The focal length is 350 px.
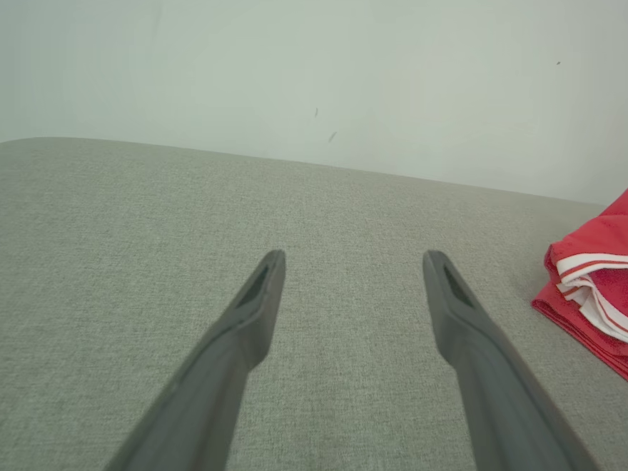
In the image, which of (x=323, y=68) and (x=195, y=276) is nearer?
(x=195, y=276)

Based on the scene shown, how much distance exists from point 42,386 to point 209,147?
1.466ft

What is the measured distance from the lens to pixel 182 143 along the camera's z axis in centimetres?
55.8

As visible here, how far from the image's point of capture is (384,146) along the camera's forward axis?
1.943 ft

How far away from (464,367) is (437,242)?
10.33 inches

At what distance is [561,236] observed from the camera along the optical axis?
0.373 m

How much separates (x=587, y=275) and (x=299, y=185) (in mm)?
277

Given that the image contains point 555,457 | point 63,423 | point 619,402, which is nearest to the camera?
point 555,457

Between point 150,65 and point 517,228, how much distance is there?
0.528m

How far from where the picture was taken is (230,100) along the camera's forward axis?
0.531 meters

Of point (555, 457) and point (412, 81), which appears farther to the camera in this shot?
point (412, 81)

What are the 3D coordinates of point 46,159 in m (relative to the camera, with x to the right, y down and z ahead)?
(-0.263, -0.075, 0.359)

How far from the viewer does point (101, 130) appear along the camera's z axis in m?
0.535

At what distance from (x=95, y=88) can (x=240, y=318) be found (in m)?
0.562

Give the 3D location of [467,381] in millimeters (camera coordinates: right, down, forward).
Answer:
(33, 31, 68)

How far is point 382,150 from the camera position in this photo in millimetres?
595

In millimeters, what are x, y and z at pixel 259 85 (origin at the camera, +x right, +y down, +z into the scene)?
(-79, -223, 526)

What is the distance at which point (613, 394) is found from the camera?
20.5cm

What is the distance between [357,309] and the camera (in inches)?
9.26

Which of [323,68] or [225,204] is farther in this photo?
[323,68]

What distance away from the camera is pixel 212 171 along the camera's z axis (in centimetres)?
38.0

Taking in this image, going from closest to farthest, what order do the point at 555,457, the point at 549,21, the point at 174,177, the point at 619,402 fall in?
the point at 555,457, the point at 619,402, the point at 174,177, the point at 549,21

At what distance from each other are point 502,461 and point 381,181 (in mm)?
397
